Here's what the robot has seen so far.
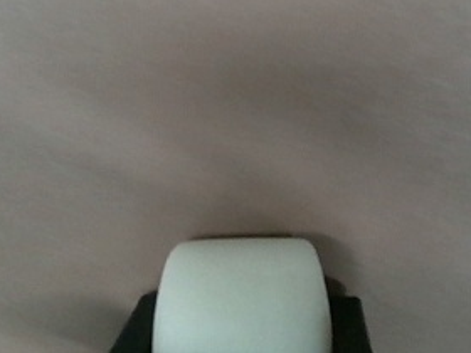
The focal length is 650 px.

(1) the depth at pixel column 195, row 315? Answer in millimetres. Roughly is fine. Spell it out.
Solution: One hundred thirty-three millimetres.
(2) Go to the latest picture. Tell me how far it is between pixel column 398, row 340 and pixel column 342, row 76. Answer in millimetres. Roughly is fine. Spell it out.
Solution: Sixty-nine millimetres.
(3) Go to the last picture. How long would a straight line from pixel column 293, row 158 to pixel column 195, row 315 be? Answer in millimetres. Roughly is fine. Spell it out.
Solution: Forty-two millimetres.
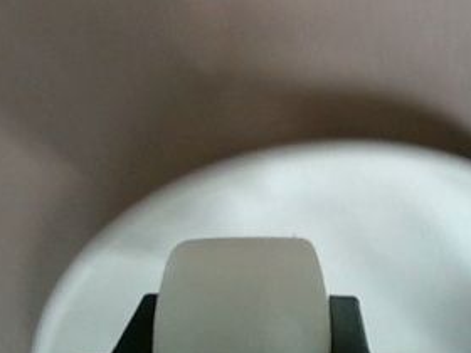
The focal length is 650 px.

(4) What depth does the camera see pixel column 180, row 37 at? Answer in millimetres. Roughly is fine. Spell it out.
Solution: One hundred ninety-three millimetres.
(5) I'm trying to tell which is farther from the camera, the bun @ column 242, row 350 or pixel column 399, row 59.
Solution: Pixel column 399, row 59.
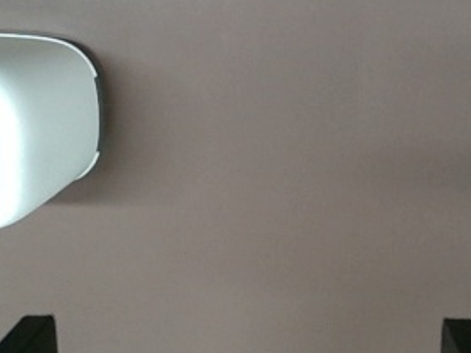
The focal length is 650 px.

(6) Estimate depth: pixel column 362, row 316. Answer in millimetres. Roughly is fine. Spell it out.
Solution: Six hundred forty-one millimetres.
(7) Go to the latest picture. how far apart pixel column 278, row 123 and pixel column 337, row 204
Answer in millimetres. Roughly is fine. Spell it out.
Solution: Ninety-four millimetres.
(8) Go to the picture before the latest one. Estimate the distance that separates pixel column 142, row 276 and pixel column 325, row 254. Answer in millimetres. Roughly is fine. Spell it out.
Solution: Sixty-three millimetres.
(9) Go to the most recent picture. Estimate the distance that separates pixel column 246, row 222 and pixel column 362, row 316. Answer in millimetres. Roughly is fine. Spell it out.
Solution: One hundred forty-six millimetres.
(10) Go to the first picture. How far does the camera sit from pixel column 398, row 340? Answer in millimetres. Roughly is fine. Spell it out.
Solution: One hundred sixty-five millimetres.
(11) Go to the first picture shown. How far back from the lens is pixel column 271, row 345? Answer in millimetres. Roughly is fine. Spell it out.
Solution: One hundred twenty-nine millimetres.
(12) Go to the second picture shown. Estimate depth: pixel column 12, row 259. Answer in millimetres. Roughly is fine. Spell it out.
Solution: Two hundred thirty-five millimetres.
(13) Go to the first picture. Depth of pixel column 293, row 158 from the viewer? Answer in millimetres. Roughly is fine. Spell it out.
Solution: One hundred fifty-one millimetres.
